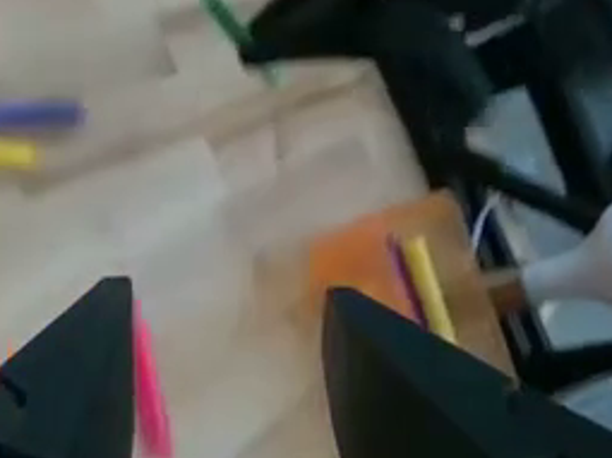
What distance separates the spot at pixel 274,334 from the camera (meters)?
0.506

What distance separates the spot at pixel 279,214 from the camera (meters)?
0.546

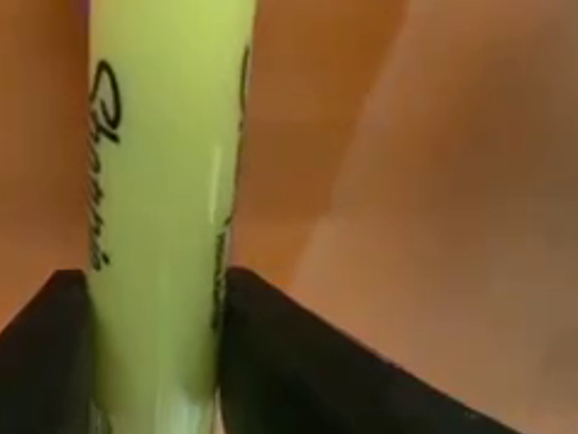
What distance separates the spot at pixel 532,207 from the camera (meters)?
0.190

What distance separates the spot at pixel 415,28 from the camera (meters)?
0.161

